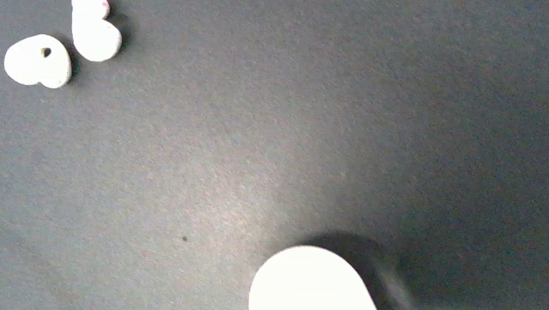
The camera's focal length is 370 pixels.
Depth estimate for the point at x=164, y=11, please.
14.8 cm

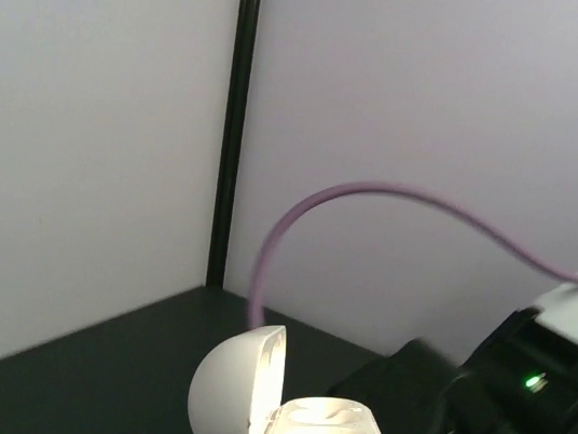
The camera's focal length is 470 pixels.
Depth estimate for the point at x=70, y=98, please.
68.9 cm

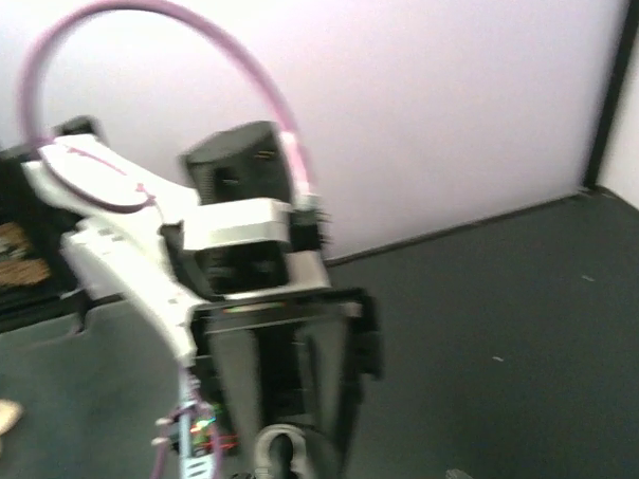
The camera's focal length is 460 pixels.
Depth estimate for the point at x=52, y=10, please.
56.9 cm

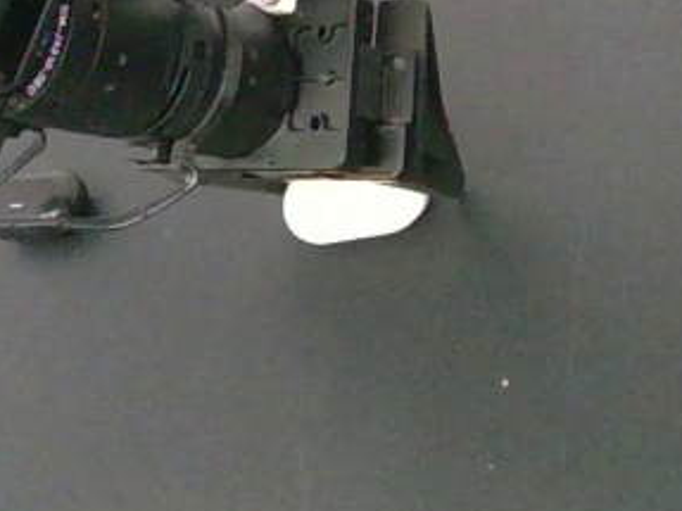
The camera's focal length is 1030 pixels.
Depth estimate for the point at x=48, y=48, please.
27.3 cm

